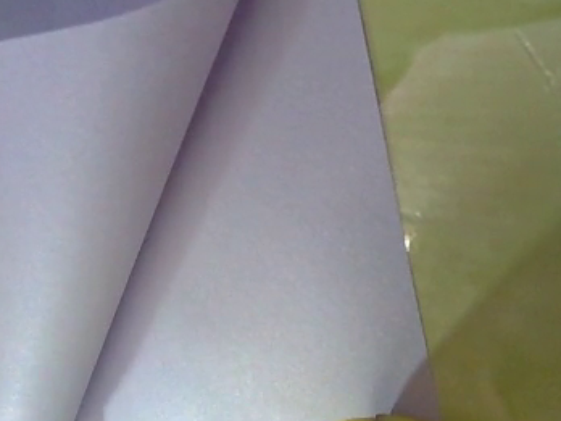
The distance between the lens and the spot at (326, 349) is 9 centimeters.
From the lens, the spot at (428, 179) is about 7 centimeters away.
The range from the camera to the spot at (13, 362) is 12 centimeters.
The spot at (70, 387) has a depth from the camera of 13 centimeters.
